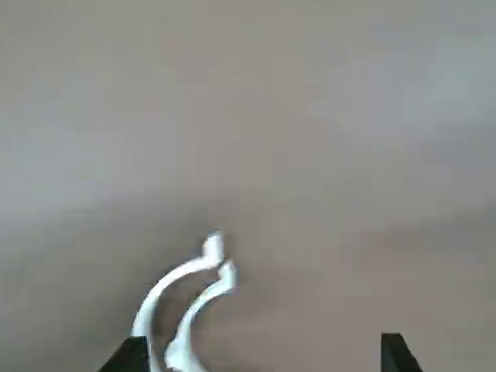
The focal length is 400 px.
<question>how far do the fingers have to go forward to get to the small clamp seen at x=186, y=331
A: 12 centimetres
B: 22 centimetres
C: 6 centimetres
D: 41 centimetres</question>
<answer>B</answer>
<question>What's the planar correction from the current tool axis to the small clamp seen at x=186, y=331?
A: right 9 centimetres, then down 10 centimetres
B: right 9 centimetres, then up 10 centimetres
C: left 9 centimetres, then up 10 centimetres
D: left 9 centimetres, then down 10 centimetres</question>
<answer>D</answer>
